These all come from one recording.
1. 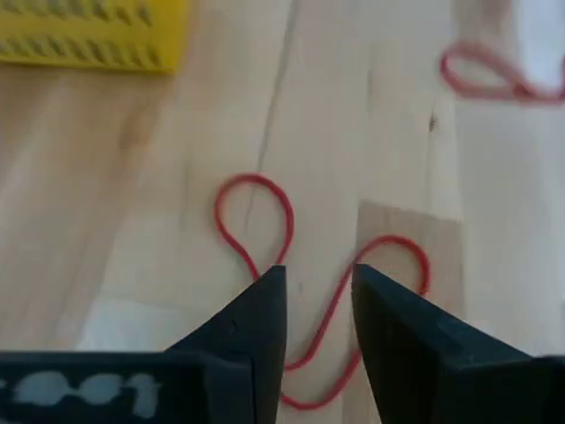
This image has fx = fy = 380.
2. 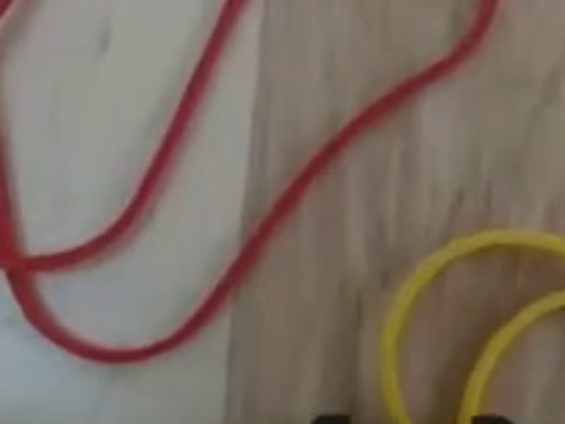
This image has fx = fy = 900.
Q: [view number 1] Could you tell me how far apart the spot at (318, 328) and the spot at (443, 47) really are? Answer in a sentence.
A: My estimate is 168 mm.
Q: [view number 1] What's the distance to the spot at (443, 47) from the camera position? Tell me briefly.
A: About 207 mm from the camera.
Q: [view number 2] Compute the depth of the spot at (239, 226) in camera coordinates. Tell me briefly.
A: 113 mm.
